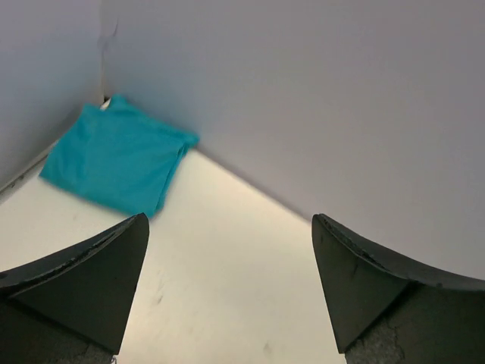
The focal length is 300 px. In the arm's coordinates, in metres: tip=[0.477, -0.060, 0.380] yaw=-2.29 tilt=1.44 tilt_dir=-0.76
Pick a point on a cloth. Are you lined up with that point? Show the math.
Cloth: at (118, 157)
Going straight down, the gripper lands at: (159, 315)
Error right in the picture ≈ -0.108 m
Error up in the picture ≈ 0.236 m
Picture right, in the arm's axes = (cos(yaw), sin(yaw)) = (cos(-2.29), sin(-2.29)) = (-0.659, -0.752)
Picture up, in the arm's axes = (-sin(yaw), cos(yaw)) = (0.752, -0.659)
Move = error right × picture right + error up × picture up = -0.108 × (-0.659, -0.752) + 0.236 × (0.752, -0.659) = (0.249, -0.074) m
Target = tip + move = (0.477, -0.060) + (0.249, -0.074) = (0.726, -0.134) m
Distance to move = √(0.249² + (-0.074)²) = 0.260 m
Lined up (within 0.02 m)? 0.260 ≥ 0.02, so no
